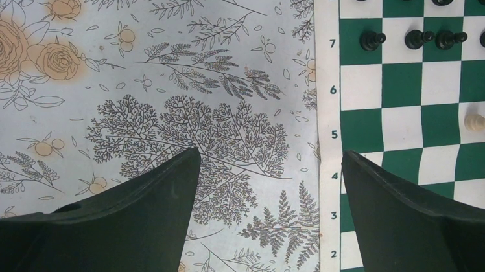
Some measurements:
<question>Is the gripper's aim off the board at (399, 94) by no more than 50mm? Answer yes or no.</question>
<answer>No.</answer>
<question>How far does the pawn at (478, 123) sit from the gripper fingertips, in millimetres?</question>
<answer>Approximately 202mm.</answer>
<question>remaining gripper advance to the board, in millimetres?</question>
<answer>Approximately 88mm.</answer>
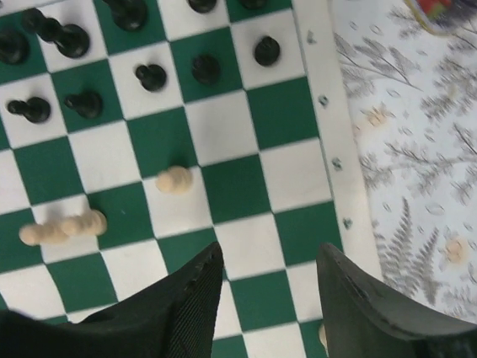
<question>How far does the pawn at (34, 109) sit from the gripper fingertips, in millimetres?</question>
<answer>Approximately 166mm.</answer>
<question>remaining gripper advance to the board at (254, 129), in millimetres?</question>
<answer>Approximately 91mm.</answer>
